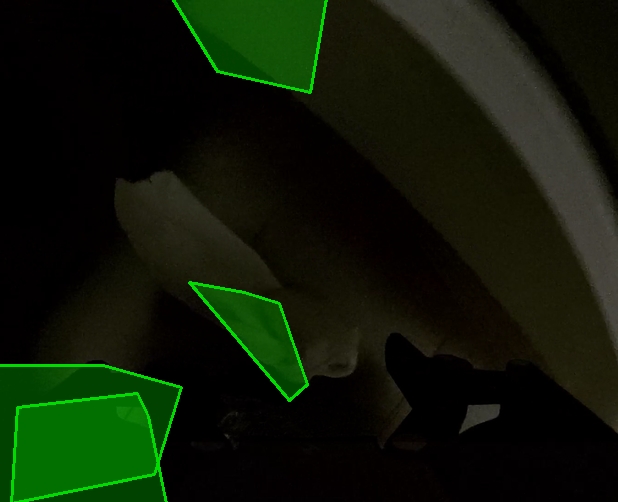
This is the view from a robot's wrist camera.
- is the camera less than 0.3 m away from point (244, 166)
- Yes.
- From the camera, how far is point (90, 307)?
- 0.158 m.
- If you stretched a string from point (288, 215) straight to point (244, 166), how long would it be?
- 0.035 m.
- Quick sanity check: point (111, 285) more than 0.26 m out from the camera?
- No.
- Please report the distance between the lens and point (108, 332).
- 0.161 m.
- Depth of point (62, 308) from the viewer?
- 0.153 m.
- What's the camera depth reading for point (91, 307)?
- 0.158 m.
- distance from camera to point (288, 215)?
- 0.180 m.
